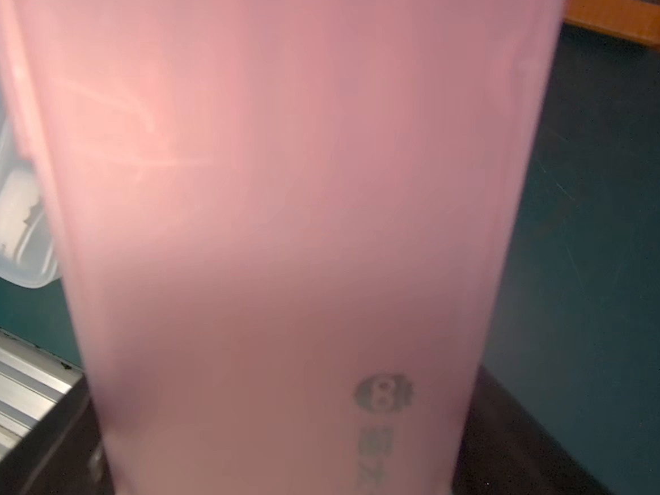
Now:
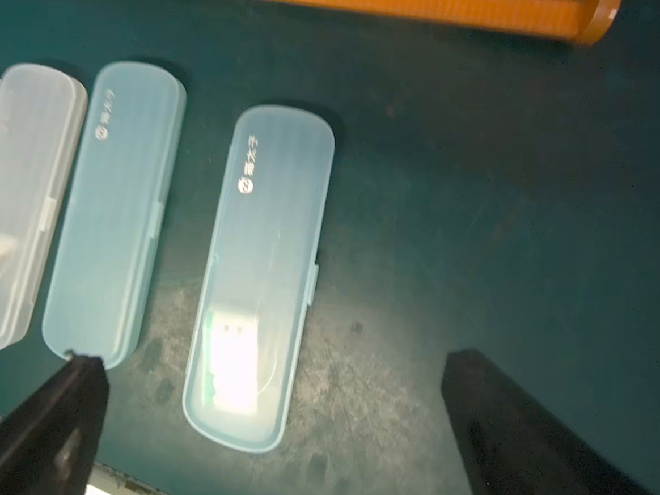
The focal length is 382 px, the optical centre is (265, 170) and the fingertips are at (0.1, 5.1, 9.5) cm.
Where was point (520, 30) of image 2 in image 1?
[606, 30]
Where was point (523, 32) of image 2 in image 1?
[608, 32]
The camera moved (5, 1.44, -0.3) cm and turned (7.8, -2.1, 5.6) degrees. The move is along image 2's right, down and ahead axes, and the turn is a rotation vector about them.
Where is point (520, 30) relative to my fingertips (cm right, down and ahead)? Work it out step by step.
In image 1: (606, 30)
Lens distortion: small
Corrected for the turn = (606, 30) rotated by (-7.8, 2.1, -5.6) degrees = (603, 51)
Parallax in x = 603 - 520 = 83 px
Pixels from centre = 603 - 265 = 338 px
Depth = (focal length * move right - pixels from centre * move ahead) / parallax = (382 * 5 - 338 * (-0.3)) / 83 = (1910 - (-101.4)) / 83 = 2011.4 / 83 = 24.2 cm
Right of the camera: about 16.2 cm
Down from the camera: about -8.2 cm
Offset = (right, down, depth) - fingertips = (16.2, -8.2, 24.2) - (0.1, 5.1, 9.5) = (16.1, -13.3, 14.7) cm
If I closed now, would that point be between the fingertips? no
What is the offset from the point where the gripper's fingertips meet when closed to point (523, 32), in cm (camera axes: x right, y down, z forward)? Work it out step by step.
In image 1: (608, 32)
Lens distortion: small
Corrected for the turn = (608, 32) rotated by (-7.8, 2.1, -5.6) degrees = (605, 52)
Parallax in x = 605 - 523 = 82 px
Pixels from centre = 605 - 265 = 340 px
Depth = (focal length * move right - pixels from centre * move ahead) / parallax = (382 * 5 - 340 * (-0.3)) / 82 = (1910 - (-102)) / 82 = 2012 / 82 = 24.5 cm
Right of the camera: about 16.6 cm
Down from the camera: about -8.2 cm
Offset = (right, down, depth) - fingertips = (16.6, -8.2, 24.5) - (0.1, 5.1, 9.5) = (16.5, -13.3, 15.0) cm
If I closed now, would that point be between the fingertips? no
